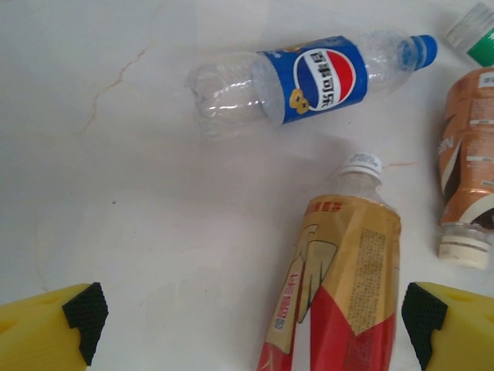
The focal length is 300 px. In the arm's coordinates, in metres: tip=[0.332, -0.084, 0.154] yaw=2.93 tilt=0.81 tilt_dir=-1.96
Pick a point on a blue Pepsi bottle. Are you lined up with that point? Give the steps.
Blue Pepsi bottle: at (244, 90)
Spot straight below the gripper: (219, 296)
Error right in the picture ≈ 0.012 m
Error up in the picture ≈ 0.140 m
Picture right, in the arm's axes = (cos(yaw), sin(yaw)) = (cos(2.93), sin(2.93)) = (-0.978, 0.210)
Picture up, in the arm's axes = (-sin(yaw), cos(yaw)) = (-0.210, -0.978)
Move = error right · picture right + error up · picture up = 0.012 · (-0.978, 0.210) + 0.140 · (-0.210, -0.978) = (-0.041, -0.134) m
Goal = tip + move = (0.332, -0.084) + (-0.041, -0.134) = (0.291, -0.218) m
Distance to move = √((-0.041)² + (-0.134)²) = 0.140 m
Lined up (within 0.02 m)? 0.140 ≥ 0.02, so no
